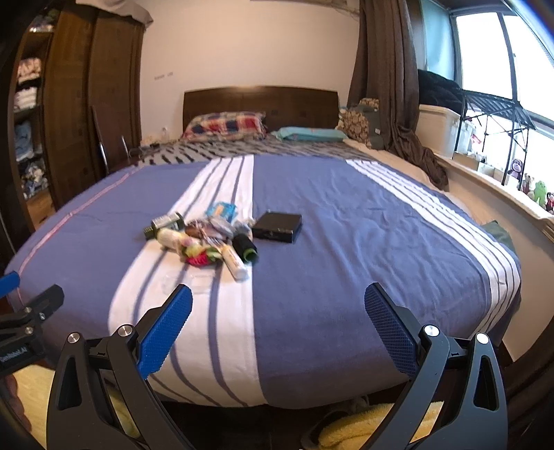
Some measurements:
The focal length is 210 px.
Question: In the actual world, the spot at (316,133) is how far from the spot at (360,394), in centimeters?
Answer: The 3D distance between the spot at (316,133) and the spot at (360,394) comes to 164.0 cm.

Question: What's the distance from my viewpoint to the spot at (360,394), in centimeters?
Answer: The spot at (360,394) appears at a camera distance of 21.7 cm.

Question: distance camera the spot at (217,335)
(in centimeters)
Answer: The spot at (217,335) appears at a camera distance of 21.0 cm.

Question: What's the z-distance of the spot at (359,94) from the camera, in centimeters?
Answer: The distance between the lens and the spot at (359,94) is 165.4 cm.

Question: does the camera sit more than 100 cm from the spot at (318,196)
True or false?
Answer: False

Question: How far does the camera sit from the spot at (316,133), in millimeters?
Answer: In this image, the depth of the spot at (316,133) is roughly 1526 mm.

